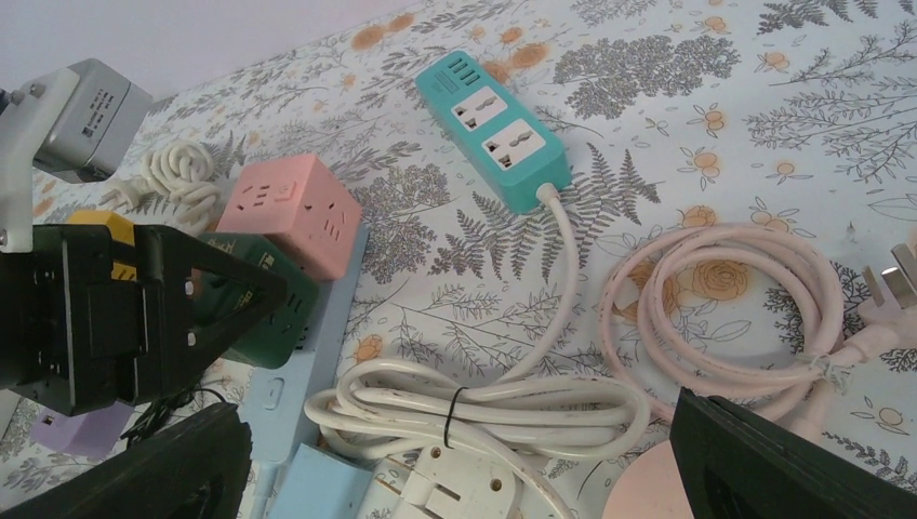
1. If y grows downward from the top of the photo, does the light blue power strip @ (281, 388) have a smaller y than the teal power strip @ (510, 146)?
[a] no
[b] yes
a
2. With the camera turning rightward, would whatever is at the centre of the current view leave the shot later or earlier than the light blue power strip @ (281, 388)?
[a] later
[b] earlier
a
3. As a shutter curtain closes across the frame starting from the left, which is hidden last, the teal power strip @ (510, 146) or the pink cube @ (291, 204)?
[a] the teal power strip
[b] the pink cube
a
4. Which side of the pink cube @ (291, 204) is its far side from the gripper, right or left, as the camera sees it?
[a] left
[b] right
a
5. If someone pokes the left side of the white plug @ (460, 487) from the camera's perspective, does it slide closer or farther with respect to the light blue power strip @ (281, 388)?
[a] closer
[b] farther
b
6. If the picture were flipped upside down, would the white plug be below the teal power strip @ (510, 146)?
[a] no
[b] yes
a
